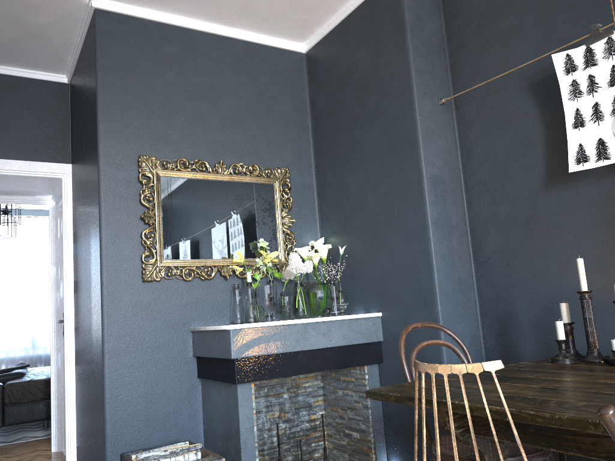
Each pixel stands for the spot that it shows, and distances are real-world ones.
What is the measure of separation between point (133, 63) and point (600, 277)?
2.88 metres

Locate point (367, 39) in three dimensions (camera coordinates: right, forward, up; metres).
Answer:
(0.38, 3.37, 1.26)

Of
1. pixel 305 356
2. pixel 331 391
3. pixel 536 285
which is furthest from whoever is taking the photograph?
pixel 331 391

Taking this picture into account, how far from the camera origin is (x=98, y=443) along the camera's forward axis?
3057 millimetres

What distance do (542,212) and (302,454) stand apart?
6.88 feet

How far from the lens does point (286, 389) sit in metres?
3.46

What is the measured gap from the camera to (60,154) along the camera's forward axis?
4101 millimetres

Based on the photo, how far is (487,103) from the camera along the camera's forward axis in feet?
9.63

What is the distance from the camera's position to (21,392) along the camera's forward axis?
5292 mm

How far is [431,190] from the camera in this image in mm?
2940

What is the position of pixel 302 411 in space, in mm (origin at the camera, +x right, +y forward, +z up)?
(-33, 3491, -1131)

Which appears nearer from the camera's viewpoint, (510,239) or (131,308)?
(510,239)

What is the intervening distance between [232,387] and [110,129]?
1684 millimetres

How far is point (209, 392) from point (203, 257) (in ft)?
2.67

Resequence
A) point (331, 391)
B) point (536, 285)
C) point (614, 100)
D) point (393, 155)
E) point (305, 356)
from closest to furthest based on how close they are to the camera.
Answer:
point (614, 100)
point (536, 285)
point (305, 356)
point (393, 155)
point (331, 391)

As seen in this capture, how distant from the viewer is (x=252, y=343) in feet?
9.14

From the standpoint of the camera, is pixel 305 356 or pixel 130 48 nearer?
pixel 305 356

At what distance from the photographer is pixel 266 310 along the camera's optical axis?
330 centimetres

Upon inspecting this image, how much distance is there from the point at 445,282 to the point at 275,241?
4.05ft

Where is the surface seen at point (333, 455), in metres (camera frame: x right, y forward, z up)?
(0.17, 3.48, -1.42)

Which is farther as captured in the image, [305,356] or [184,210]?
[184,210]

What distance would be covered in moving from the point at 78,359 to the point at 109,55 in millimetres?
2071

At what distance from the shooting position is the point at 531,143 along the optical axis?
106 inches
